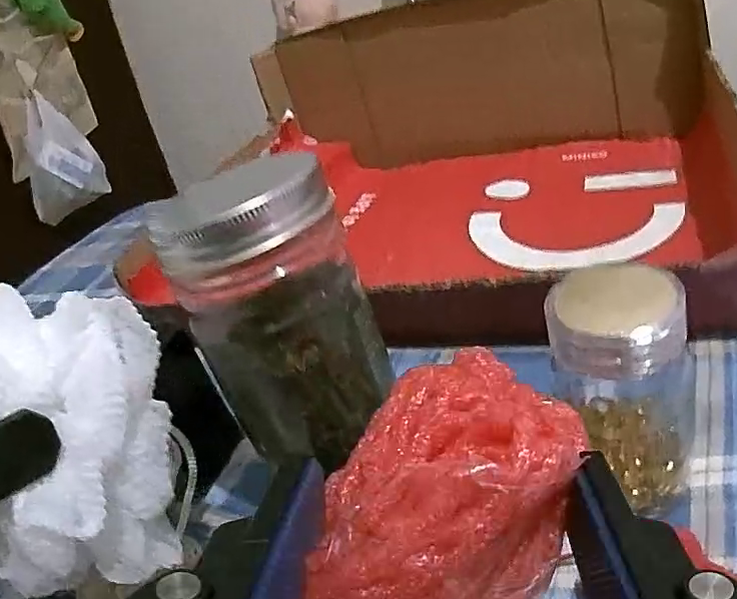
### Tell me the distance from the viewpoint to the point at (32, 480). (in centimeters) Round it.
14

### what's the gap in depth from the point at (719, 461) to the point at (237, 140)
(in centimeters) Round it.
154

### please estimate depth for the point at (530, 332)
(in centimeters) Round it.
27

